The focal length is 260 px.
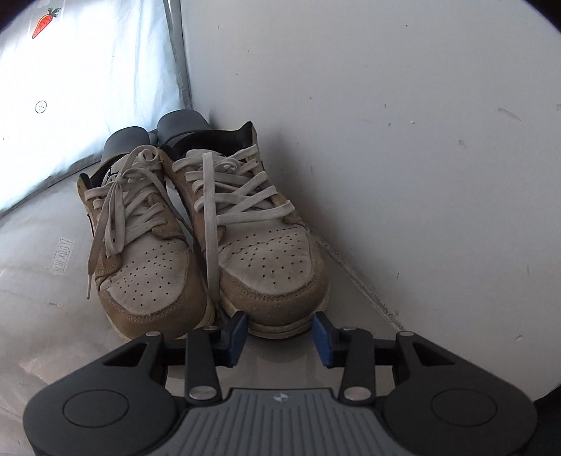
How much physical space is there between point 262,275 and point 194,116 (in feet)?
1.121

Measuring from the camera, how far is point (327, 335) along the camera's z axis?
0.093m

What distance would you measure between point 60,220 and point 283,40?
1.311 feet

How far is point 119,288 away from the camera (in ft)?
0.454

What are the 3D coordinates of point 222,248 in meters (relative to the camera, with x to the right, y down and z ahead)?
(-0.035, -0.004, 0.157)

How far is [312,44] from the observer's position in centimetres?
14.3

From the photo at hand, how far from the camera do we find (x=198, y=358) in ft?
0.233

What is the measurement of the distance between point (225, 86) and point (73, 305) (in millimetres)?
331

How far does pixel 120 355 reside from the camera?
68 mm

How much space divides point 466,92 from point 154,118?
1.873 ft

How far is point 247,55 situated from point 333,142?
6.57 inches

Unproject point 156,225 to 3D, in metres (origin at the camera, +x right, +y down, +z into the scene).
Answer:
(-0.082, -0.019, 0.161)

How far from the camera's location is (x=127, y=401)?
0.158ft

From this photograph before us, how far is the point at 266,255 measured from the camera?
0.495 ft

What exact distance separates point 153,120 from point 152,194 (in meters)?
0.425

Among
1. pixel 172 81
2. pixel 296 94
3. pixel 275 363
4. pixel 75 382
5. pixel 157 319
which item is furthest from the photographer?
pixel 172 81

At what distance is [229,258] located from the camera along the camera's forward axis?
0.153 meters

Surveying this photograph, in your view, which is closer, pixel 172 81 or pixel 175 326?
pixel 175 326

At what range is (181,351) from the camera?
8.0 centimetres

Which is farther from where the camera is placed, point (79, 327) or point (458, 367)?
point (79, 327)

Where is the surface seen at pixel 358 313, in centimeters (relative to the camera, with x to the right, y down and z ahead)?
(5.5, 4.2, 17.7)

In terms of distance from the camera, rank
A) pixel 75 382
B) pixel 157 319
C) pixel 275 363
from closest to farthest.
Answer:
1. pixel 75 382
2. pixel 157 319
3. pixel 275 363
